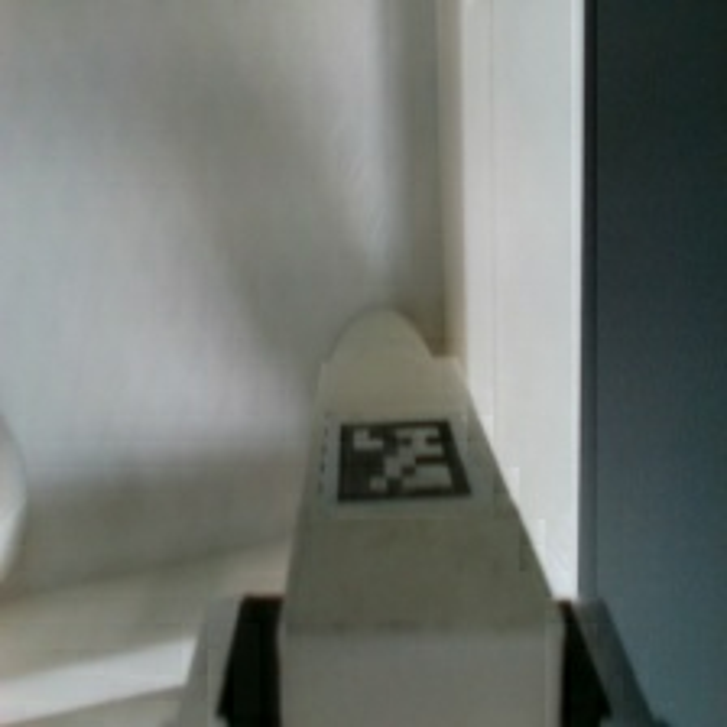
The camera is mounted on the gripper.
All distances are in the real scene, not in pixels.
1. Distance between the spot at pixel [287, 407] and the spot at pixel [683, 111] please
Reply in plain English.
Straight line: 12.0 cm.
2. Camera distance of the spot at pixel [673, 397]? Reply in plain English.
15.7 cm from the camera.
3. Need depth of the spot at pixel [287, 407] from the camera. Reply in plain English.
I'd estimate 14.2 cm.
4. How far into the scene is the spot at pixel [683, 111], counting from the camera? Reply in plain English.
Estimated at 14.4 cm.
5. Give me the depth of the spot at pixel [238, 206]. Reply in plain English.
Depth: 13.4 cm.
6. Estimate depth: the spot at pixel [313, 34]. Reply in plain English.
I'd estimate 12.9 cm.
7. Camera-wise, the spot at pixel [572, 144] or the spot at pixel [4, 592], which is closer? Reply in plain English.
It's the spot at pixel [572, 144].
